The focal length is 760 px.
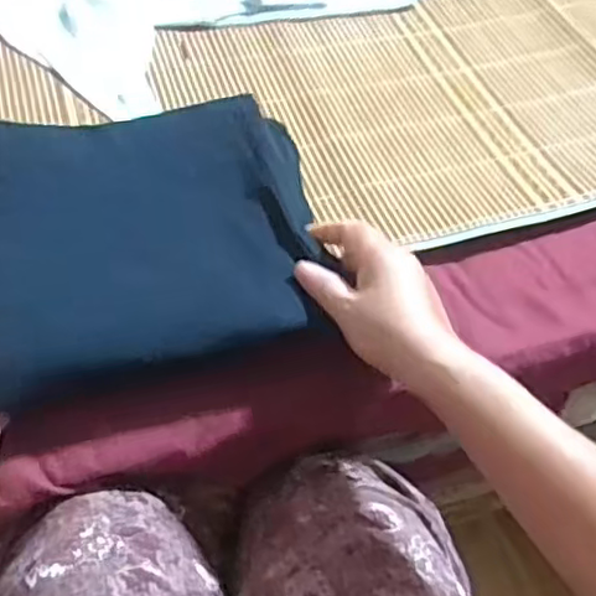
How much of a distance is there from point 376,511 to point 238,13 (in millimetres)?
536

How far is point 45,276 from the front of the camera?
21.15 inches

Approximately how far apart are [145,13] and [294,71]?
16.4 centimetres

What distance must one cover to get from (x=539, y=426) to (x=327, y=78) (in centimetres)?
46.3

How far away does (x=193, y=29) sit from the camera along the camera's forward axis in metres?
0.789

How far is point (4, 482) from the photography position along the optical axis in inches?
19.27

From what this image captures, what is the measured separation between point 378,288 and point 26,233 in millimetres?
256

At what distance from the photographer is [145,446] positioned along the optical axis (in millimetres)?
516

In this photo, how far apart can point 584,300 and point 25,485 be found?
43.7 cm

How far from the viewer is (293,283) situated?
1.753 ft

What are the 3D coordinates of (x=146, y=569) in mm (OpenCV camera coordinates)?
(-98, 177, 492)

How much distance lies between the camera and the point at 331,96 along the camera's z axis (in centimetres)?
74.6

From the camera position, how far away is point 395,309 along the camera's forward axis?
472mm

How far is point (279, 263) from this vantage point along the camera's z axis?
1.792ft

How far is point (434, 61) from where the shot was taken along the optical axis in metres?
0.798

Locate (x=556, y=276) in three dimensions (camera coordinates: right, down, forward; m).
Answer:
(0.212, -0.016, 0.620)

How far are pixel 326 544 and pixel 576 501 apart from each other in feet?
0.603

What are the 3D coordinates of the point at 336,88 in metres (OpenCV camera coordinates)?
(0.038, -0.205, 0.756)
